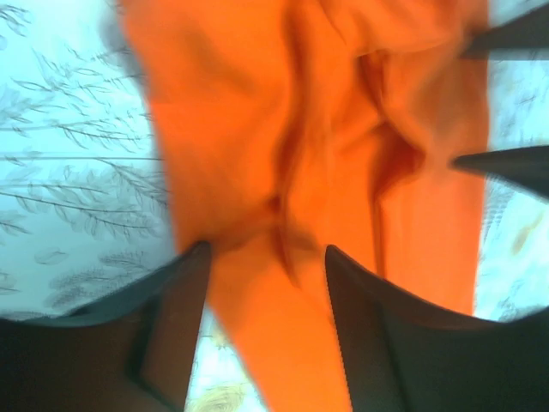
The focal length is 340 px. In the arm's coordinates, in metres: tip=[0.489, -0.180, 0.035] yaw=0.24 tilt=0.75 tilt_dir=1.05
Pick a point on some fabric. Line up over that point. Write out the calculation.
Fabric: pixel (311, 119)
Spot straight below the gripper: (252, 240)
Gap right in the picture ≈ 0.018 m
Gap up in the picture ≈ 0.055 m
Picture right, in the arm's axes = (cos(yaw), sin(yaw)) = (cos(0.24), sin(0.24)) = (0.971, 0.238)
Picture up, in the arm's axes = (-sin(yaw), cos(yaw)) = (-0.238, 0.971)
Move = gap right × picture right + gap up × picture up = 0.018 × (0.971, 0.238) + 0.055 × (-0.238, 0.971) = (0.004, 0.058) m
Target = tip + move = (0.489, -0.180) + (0.004, 0.058) = (0.493, -0.122) m
Distance to move = √(0.004² + 0.058²) = 0.058 m
Lined up before the move (within 0.02 m)? 0.058 ≥ 0.02, so no
